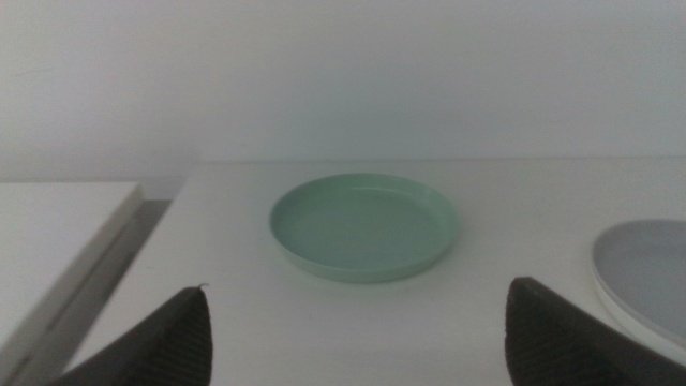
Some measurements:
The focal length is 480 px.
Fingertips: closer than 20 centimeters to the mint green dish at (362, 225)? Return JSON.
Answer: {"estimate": false}
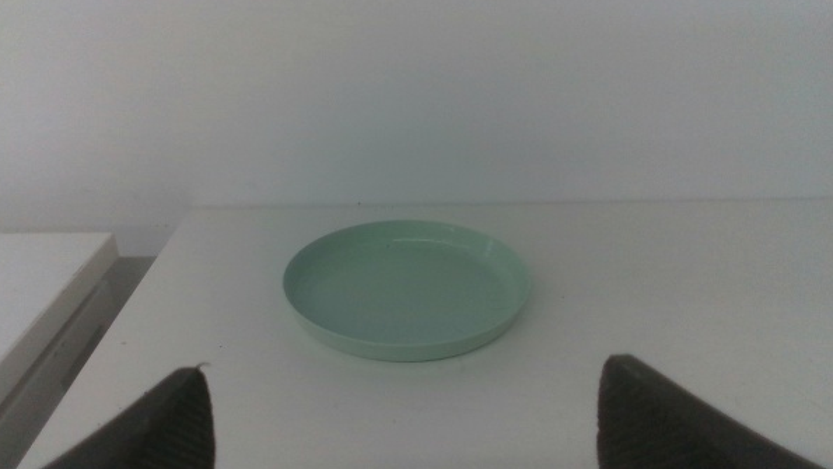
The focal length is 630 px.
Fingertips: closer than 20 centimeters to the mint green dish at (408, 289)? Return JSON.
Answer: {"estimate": false}
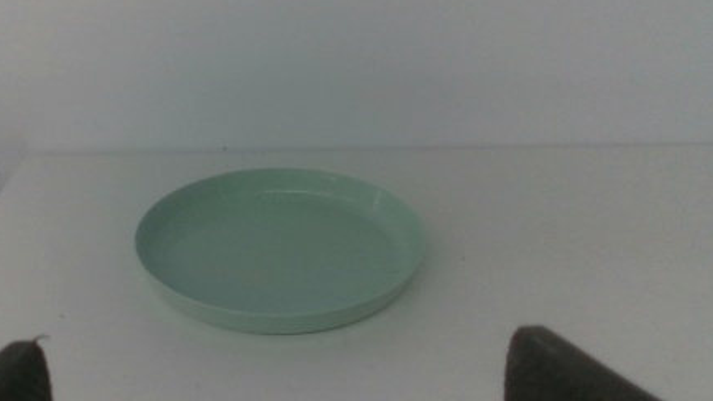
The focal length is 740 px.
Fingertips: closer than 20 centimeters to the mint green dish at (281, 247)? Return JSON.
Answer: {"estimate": false}
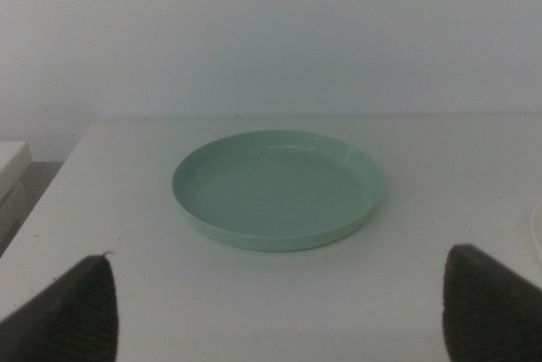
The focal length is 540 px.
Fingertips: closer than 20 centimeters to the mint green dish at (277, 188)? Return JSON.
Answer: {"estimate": false}
